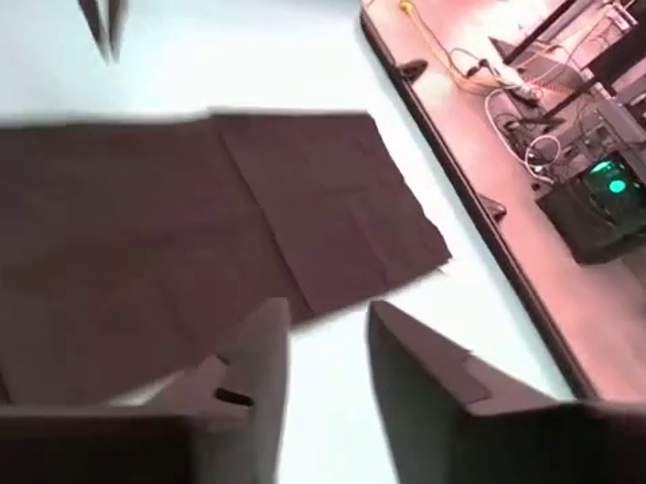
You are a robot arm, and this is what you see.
the point at x=548, y=270 or the point at x=291, y=381 nearer to camera the point at x=291, y=381
From the camera, how far is the point at x=59, y=110? around 344 millimeters
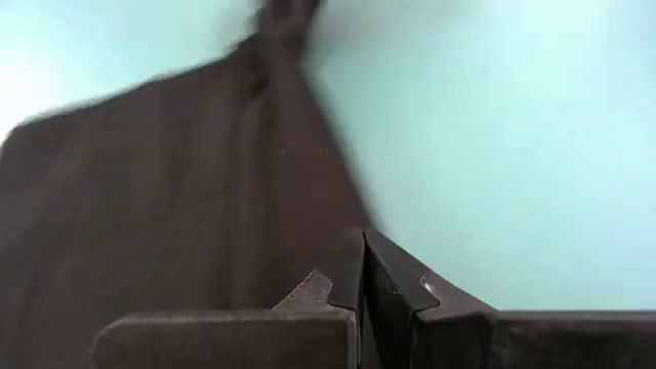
the point at x=495, y=280 or the point at x=408, y=210 nearer to camera the point at x=495, y=280
From the camera, how far is the point at x=408, y=99? around 223 millimeters
